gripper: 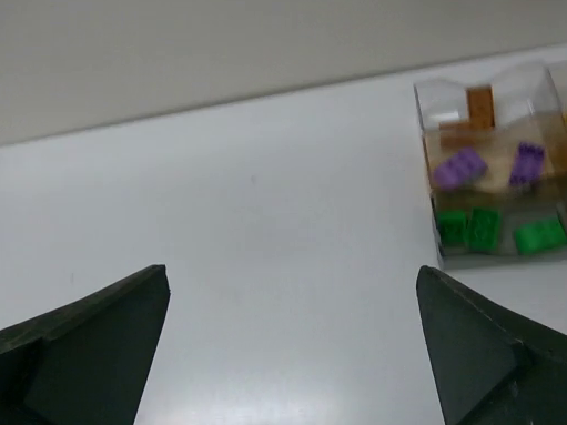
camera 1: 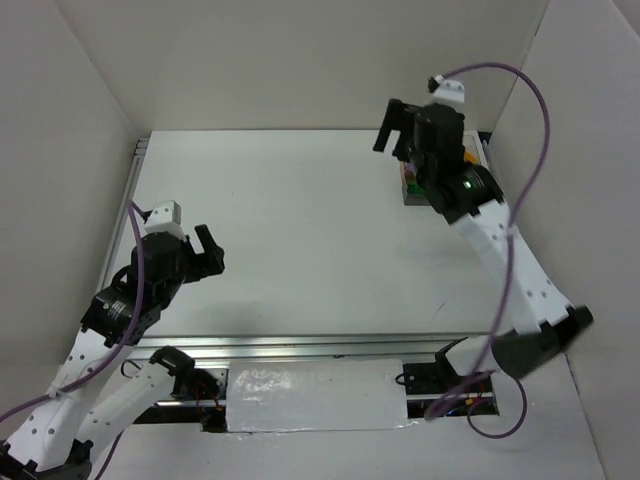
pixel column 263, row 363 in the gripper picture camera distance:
51.7 centimeters
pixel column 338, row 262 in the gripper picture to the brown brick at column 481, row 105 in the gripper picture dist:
27.4 centimeters
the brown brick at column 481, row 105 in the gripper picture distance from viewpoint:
55.1 centimeters
